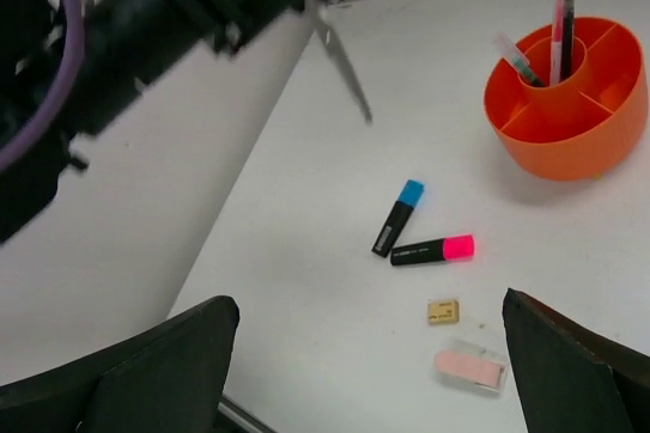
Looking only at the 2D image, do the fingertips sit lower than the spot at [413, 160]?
Yes.

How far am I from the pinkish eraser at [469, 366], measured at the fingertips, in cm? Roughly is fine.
Around 33 cm, I'd say.

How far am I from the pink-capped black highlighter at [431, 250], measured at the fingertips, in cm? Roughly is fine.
Around 40 cm, I'd say.

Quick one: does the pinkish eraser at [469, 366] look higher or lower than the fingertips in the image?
The pinkish eraser at [469, 366] is lower in the image.

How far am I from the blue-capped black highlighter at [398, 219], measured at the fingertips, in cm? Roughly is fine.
Around 44 cm, I'd say.

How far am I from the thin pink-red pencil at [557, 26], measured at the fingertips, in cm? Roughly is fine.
Around 38 cm, I'd say.

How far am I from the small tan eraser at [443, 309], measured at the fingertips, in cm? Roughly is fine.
Around 37 cm, I'd say.

